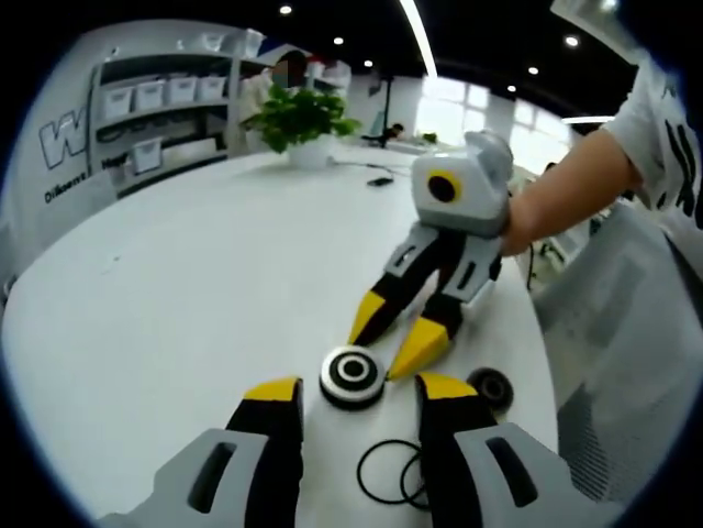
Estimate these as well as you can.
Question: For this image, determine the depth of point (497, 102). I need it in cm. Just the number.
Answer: 323

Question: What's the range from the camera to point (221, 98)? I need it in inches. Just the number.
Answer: 58

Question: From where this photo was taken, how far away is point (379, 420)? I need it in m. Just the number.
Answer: 0.13

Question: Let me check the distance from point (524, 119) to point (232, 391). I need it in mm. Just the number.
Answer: 5629

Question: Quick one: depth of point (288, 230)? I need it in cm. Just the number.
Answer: 34

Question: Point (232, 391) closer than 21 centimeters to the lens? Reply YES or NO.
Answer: YES.

